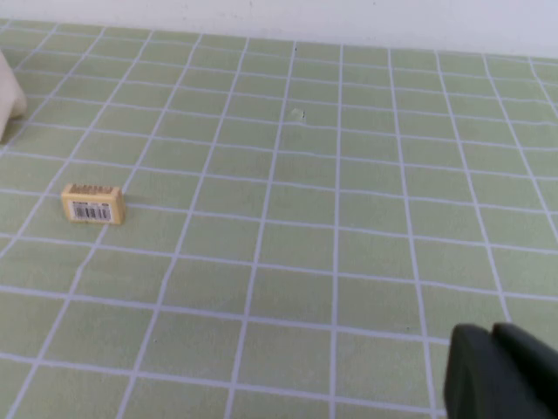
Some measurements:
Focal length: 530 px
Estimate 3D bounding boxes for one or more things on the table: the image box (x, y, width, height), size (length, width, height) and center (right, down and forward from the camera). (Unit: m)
- small tan box: [62, 183, 64, 41]; [0.037, 0.011, 0.022]; [-0.116, -0.002, 0.337] m

